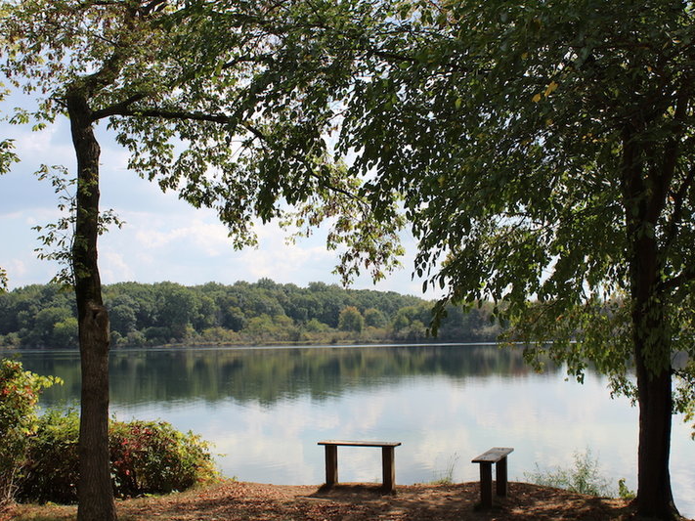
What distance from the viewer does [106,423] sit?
20.0 feet

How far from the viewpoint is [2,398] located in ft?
21.4

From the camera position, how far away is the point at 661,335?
549 cm

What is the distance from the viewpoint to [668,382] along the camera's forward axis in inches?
247

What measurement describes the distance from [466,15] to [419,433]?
1308 cm

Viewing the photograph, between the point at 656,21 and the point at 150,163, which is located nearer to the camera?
the point at 656,21

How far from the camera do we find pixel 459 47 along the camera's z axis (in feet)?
16.1

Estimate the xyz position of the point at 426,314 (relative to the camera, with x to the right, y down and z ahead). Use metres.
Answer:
(9.18, 6.23, 75.58)

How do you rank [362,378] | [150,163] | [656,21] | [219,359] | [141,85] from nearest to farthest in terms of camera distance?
[656,21] → [141,85] → [150,163] → [362,378] → [219,359]

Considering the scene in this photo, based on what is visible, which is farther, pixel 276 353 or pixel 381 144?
pixel 276 353

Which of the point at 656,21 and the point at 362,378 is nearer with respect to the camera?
the point at 656,21

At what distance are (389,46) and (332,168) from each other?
3.03 meters

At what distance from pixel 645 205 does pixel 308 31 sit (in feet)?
11.9

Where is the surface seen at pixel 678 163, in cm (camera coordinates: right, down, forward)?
(331, -97, 651)

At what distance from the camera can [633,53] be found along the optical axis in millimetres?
4910

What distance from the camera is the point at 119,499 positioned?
7479 mm

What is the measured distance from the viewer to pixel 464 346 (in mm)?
67249

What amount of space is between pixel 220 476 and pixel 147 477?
222 cm

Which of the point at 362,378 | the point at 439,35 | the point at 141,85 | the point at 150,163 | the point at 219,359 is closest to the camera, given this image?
the point at 439,35

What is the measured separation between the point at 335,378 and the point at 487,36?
98.4 feet

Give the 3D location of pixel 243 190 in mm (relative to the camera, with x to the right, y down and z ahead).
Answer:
(-1382, -940, 8718)

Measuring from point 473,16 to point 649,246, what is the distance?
287 cm

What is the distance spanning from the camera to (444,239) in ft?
16.0
